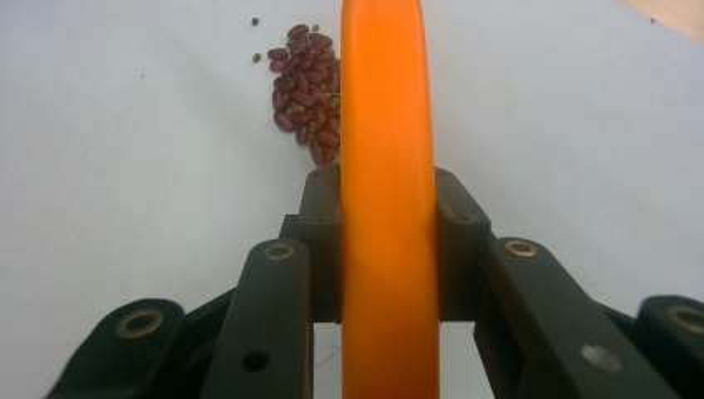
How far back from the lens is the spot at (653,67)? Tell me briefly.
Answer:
Measured from the camera, the spot at (653,67) is 25.4 centimeters away.
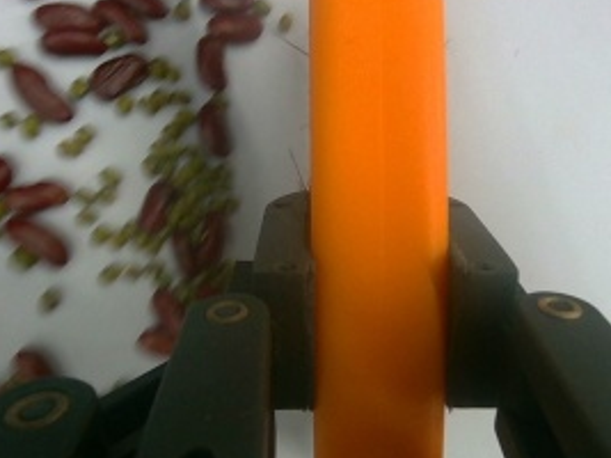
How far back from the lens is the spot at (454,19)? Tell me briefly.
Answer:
Measured from the camera, the spot at (454,19) is 18.7 centimeters away.
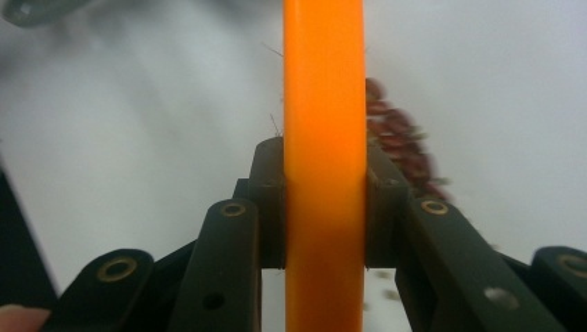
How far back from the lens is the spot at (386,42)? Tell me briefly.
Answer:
Measured from the camera, the spot at (386,42) is 18.5 centimeters away.
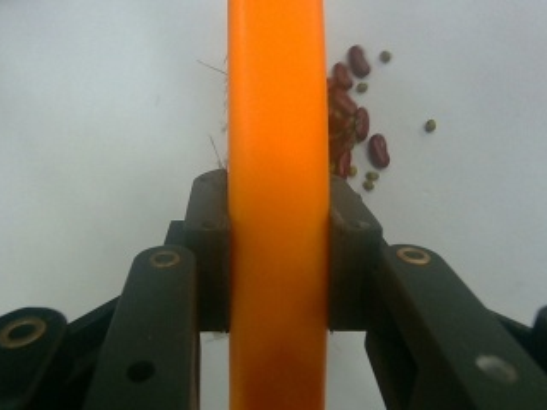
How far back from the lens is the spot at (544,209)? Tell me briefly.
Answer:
Measured from the camera, the spot at (544,209) is 17.5 centimeters away.
